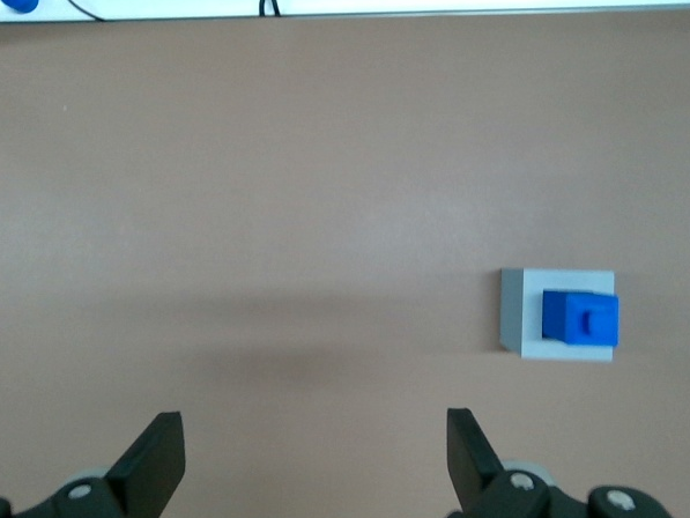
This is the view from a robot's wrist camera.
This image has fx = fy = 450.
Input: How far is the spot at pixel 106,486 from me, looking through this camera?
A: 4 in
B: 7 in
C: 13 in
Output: A: 4 in
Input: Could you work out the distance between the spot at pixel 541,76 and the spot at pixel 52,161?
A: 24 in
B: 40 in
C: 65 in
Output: A: 24 in
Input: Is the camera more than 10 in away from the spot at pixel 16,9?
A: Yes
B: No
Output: A: Yes
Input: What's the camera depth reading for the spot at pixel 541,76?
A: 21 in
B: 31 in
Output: A: 21 in
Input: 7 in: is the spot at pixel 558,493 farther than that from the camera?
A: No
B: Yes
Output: A: No
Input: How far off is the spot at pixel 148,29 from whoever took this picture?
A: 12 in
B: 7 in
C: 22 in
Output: C: 22 in
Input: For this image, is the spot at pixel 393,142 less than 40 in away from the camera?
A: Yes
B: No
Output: A: Yes
